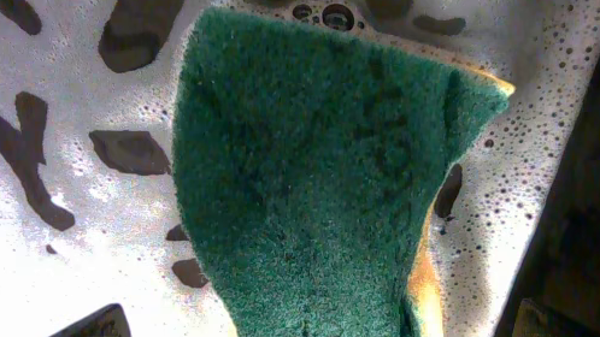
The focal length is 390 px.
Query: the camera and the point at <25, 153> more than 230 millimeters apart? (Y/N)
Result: N
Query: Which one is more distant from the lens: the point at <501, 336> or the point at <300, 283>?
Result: Checking the point at <501, 336> against the point at <300, 283>, the farther from the camera turns out to be the point at <501, 336>.
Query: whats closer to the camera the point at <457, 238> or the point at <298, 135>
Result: Checking the point at <457, 238> against the point at <298, 135>, the one with less depth is the point at <298, 135>.
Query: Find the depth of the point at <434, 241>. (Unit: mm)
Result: From where the picture was taken, the point at <434, 241> is about 110 millimeters away.
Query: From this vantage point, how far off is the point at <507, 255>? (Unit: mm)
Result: The point at <507, 255> appears at a camera distance of 109 millimeters.
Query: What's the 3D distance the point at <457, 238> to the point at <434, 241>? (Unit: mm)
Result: The straight-line distance between the point at <457, 238> and the point at <434, 241> is 7 millimeters.
